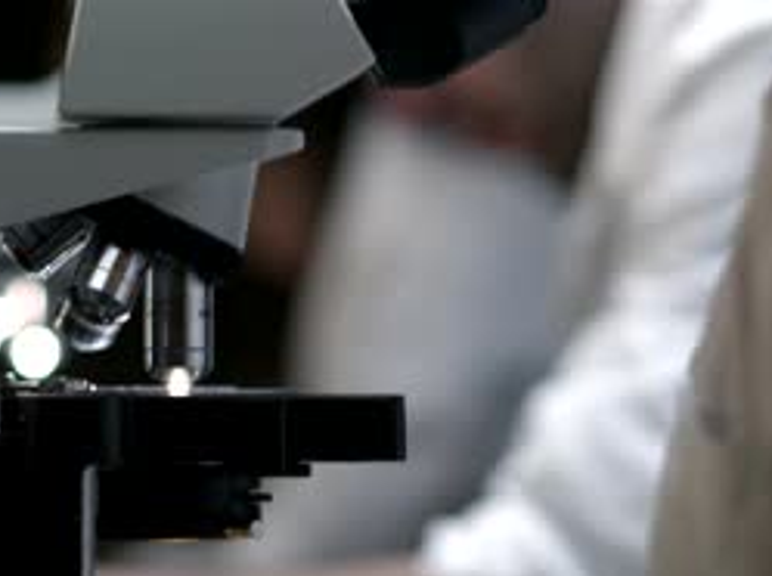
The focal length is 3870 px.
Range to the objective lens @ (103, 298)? Approximately 132 cm
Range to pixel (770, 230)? Approximately 116 cm
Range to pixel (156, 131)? Approximately 129 cm
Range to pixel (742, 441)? Approximately 115 cm
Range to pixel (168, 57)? Approximately 128 cm
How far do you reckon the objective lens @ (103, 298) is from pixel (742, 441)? Approximately 26 cm
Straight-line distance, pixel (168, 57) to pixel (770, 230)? Approximately 23 cm
